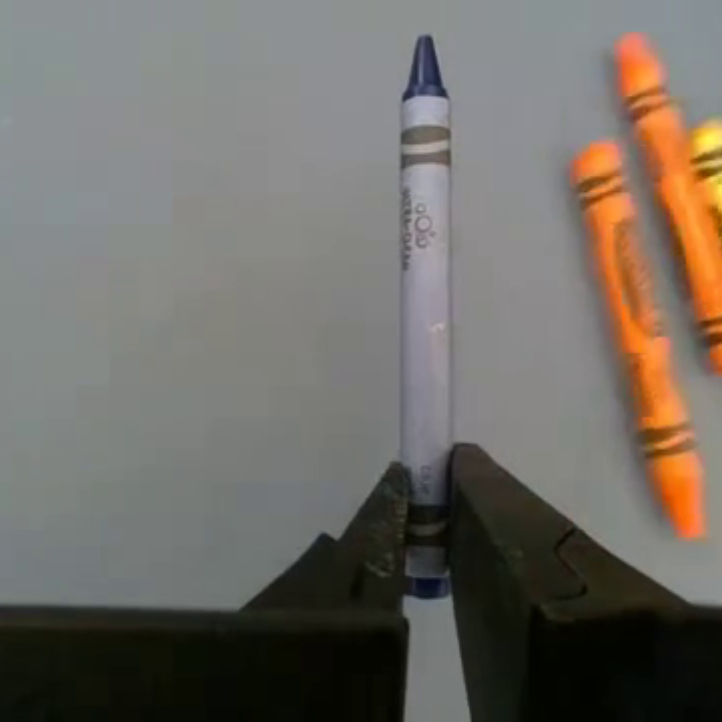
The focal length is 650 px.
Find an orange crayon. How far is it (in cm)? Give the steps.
Position in the image: (668, 448)
Edges: (592, 144), (692, 539)
Size in pixels = sqrt((692 - 592)^2 + (539 - 144)^2) = 407 px
Physical size: about 9.7 cm
Distance from the camera = focal length * physical size / size in pixels = 650 * 9.7 / 407 = 15.5 cm
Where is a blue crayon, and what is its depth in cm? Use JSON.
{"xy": [424, 113], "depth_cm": 10.0}
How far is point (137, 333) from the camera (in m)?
0.123
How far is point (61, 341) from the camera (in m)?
0.118
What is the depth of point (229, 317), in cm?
12.8
